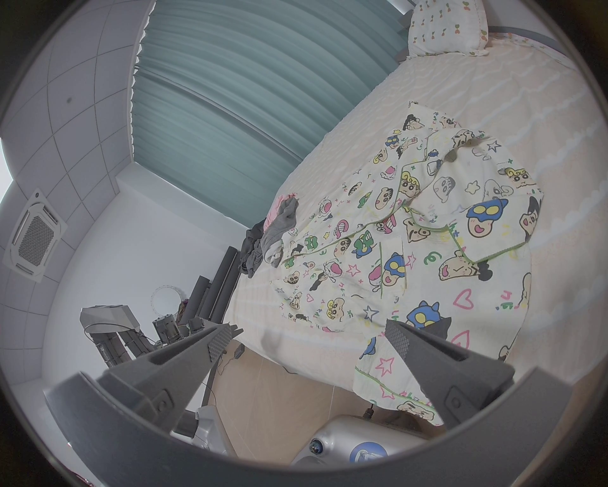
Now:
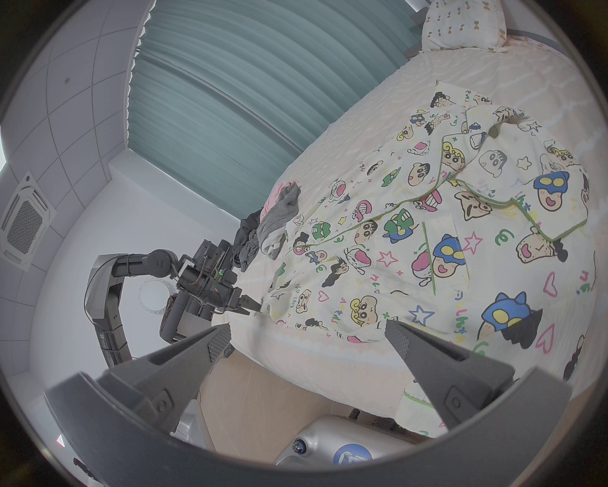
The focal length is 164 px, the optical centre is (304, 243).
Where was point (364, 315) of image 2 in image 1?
[334, 312]
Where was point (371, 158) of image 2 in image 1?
[352, 179]
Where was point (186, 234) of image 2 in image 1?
[196, 243]
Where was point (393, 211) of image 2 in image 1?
[361, 231]
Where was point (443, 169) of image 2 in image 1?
[399, 197]
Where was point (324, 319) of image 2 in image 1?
[309, 315]
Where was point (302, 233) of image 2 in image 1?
[298, 244]
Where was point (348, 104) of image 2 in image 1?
[342, 112]
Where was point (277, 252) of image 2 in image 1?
[278, 261]
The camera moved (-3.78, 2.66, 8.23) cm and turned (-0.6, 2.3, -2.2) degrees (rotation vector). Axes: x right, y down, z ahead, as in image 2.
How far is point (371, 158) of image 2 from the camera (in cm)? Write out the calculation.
Same point in image 1: (352, 179)
Lens distortion: too large to triangulate
Depth by eye ≈ 34.3 cm
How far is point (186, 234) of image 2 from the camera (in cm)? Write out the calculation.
Same point in image 1: (196, 243)
Lens distortion: too large to triangulate
Depth by eye ≈ 221.5 cm
